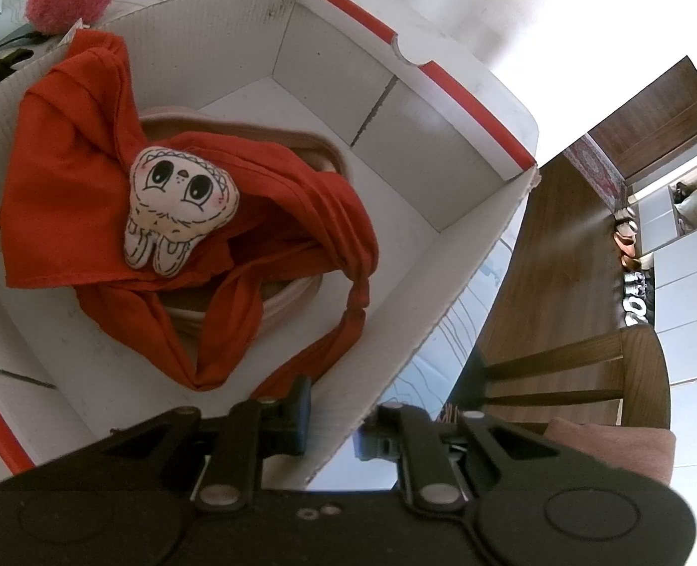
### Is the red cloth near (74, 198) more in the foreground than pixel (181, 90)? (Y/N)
Y

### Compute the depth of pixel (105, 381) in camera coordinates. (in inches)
6.8

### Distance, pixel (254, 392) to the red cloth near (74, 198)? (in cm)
14.1

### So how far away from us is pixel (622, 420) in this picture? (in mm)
391

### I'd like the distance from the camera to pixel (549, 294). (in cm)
150.0

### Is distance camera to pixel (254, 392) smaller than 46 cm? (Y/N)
Y

